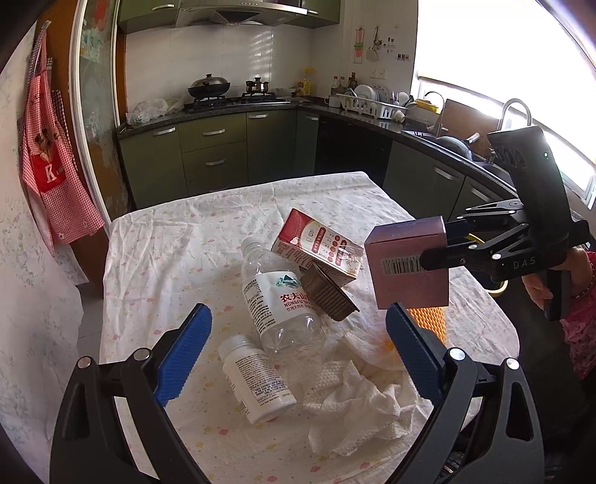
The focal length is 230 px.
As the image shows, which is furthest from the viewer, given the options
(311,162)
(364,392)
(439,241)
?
(311,162)

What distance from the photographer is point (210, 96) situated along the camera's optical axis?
1.324 meters

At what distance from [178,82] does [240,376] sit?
201.8cm

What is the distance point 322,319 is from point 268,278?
8.7 cm

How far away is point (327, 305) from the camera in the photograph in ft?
0.748

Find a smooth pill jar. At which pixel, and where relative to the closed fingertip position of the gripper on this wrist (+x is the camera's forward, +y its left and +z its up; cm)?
(257, 376), offset (3.9, 3.2, -7.6)

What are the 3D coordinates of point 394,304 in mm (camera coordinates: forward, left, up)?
(101, -48, -29)

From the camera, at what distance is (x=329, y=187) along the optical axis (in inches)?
20.36

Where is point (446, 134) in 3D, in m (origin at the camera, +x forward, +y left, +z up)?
(1.013, -0.889, 0.653)

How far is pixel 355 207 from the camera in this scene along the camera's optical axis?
471 millimetres

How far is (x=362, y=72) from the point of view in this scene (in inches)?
55.34

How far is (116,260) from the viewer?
311mm

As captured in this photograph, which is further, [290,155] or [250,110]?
[290,155]

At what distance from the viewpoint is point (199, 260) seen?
0.331 m

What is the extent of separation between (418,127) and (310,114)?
72.7 centimetres

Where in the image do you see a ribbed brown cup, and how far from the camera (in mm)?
(328, 298), 225 mm

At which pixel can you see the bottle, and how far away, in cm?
(279, 298), 22.0 cm

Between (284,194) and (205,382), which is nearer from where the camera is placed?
(205,382)

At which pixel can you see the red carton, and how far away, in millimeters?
(317, 242), 288 millimeters

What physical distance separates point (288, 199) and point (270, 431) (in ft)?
1.366

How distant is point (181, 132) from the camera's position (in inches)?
46.86
